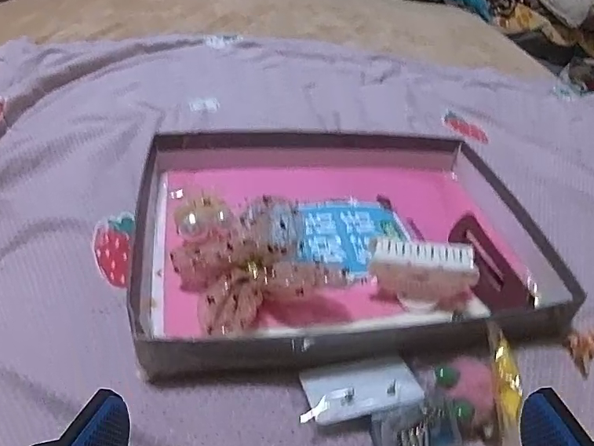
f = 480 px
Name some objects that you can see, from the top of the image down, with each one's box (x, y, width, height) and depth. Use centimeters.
gray cardboard box: [127, 131, 458, 249]; 30.0 cm
pink hair bow: [170, 196, 177, 139]; 30.5 cm
blue card: [297, 200, 113, 78]; 37.8 cm
white plastic packet: [300, 356, 124, 70]; 26.0 cm

